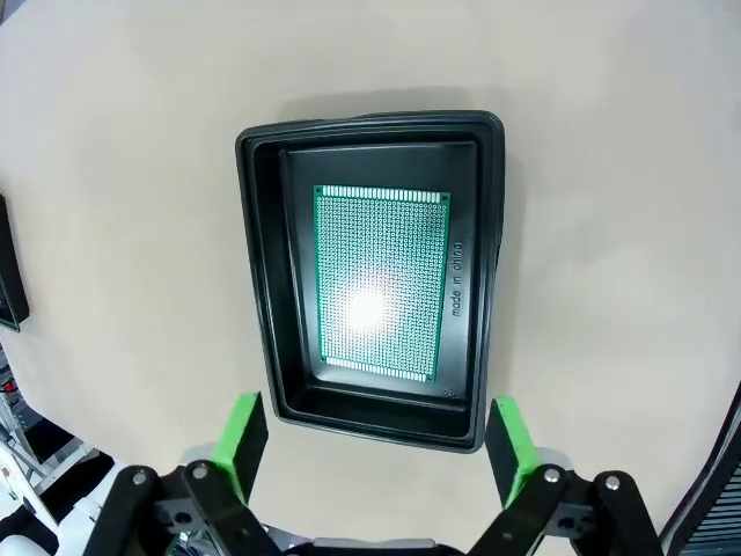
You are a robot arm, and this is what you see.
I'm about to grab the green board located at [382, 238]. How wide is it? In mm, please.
Around 78 mm

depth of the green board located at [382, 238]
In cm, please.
Around 23.7 cm

